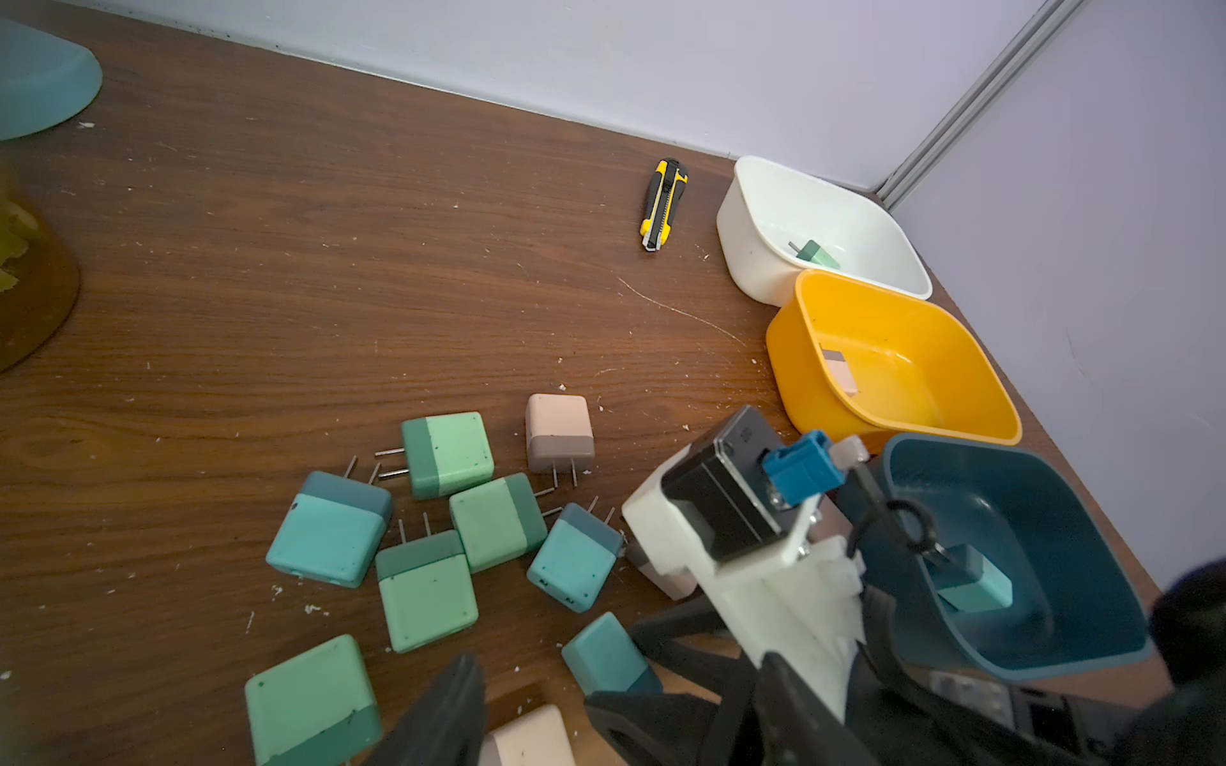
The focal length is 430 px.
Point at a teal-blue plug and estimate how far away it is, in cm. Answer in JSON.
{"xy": [606, 652], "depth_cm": 21.5}
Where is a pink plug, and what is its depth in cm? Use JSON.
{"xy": [531, 736], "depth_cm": 19.6}
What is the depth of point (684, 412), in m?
0.358
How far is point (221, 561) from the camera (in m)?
0.210
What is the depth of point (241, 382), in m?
0.251
